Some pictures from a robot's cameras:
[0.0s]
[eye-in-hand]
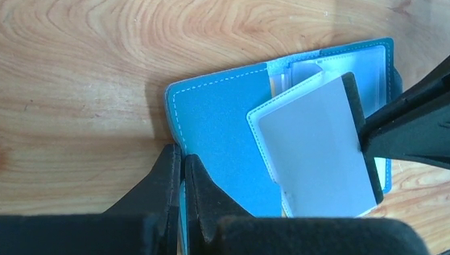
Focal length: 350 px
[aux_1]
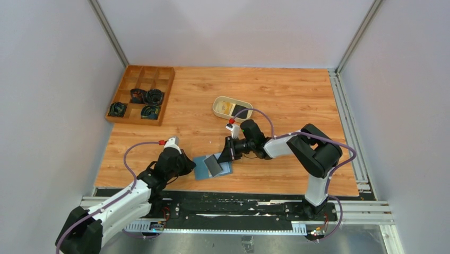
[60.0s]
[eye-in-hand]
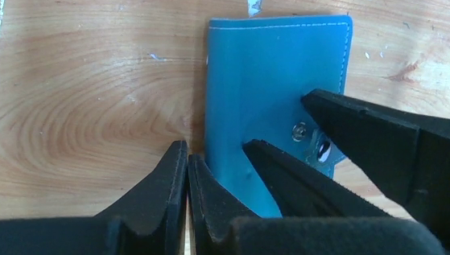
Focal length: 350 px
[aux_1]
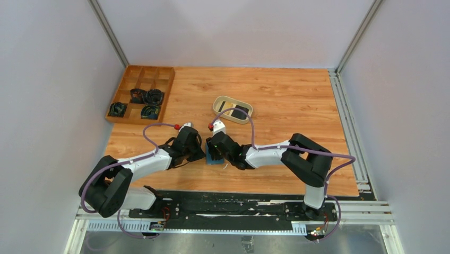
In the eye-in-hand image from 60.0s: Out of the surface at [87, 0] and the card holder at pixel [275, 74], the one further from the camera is the card holder at pixel [275, 74].
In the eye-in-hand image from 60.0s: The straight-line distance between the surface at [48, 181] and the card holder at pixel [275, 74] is 4.0 in.
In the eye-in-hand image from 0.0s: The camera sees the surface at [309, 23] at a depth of 7.6 in.
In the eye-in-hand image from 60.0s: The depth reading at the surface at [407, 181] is 5.8 in.
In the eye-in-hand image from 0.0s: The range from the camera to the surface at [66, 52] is 4.7 in.
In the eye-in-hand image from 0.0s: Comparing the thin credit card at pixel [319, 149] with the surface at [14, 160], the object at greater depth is the thin credit card at pixel [319, 149].
